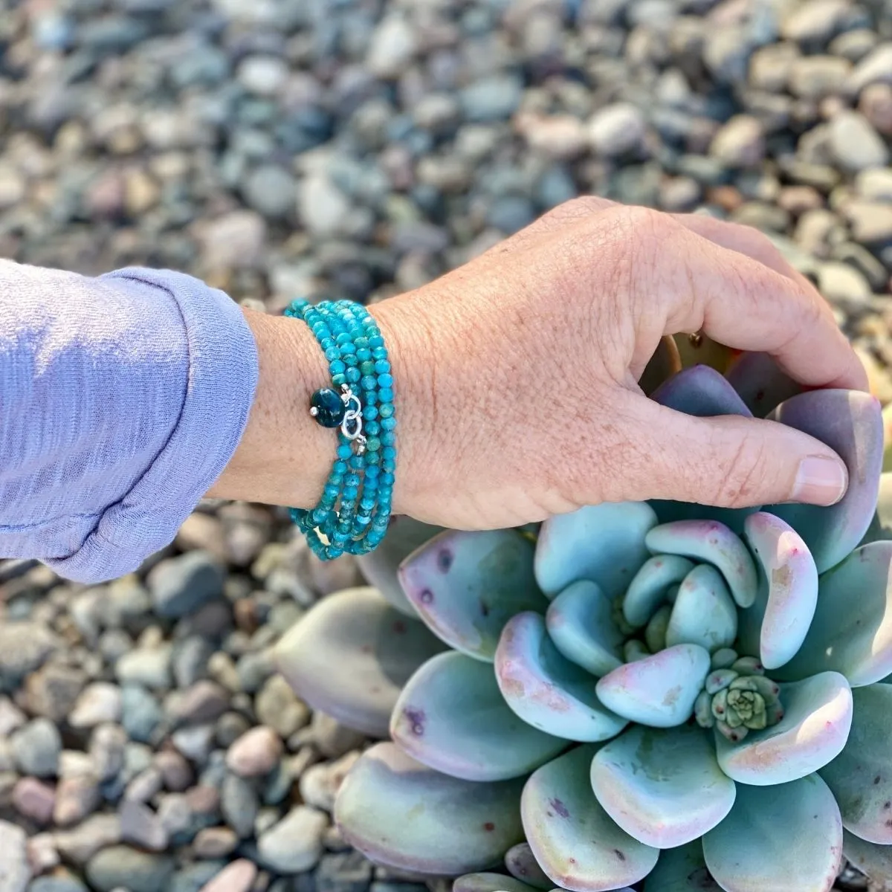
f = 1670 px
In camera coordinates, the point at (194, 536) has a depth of 586 millimetres.
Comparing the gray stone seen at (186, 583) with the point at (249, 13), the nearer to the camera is the gray stone seen at (186, 583).
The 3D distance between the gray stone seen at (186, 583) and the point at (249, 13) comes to 318 millimetres.
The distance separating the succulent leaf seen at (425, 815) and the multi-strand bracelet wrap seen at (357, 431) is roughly 112 millimetres.
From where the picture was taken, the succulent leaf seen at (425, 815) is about 460 millimetres away.
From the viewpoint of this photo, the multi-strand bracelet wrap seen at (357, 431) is 426 millimetres away.
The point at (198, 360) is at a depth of 409 millimetres.
